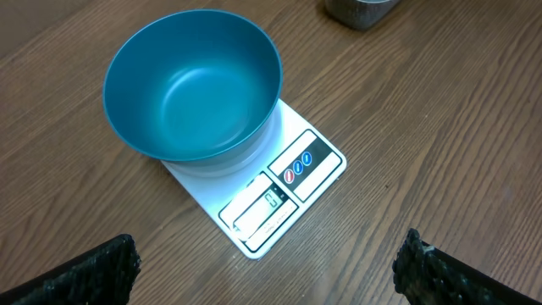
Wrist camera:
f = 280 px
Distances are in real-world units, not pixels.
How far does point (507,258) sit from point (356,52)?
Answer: ~0.298 meters
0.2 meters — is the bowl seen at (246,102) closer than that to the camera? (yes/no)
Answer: no
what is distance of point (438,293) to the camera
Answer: 0.076 meters from the camera.
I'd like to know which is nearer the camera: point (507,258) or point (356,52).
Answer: Point (507,258) sits closer.
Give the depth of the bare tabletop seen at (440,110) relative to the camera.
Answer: Depth: 0.346 meters.
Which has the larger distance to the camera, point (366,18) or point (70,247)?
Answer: It's point (366,18).
